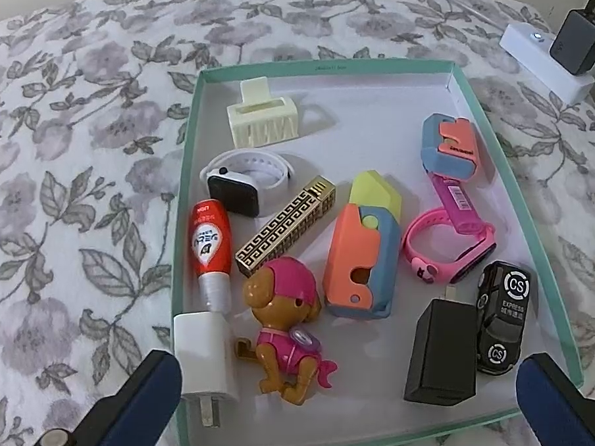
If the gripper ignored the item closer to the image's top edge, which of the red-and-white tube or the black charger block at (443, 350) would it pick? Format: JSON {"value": "the black charger block"}
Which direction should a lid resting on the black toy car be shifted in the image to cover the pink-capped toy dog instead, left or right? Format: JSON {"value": "left"}
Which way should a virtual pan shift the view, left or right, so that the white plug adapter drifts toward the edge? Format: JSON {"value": "right"}
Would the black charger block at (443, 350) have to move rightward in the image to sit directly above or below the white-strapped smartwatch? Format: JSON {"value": "no"}
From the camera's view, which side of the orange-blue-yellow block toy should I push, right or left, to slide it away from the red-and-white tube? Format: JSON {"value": "left"}
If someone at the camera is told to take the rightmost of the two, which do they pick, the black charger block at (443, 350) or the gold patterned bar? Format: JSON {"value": "the black charger block"}
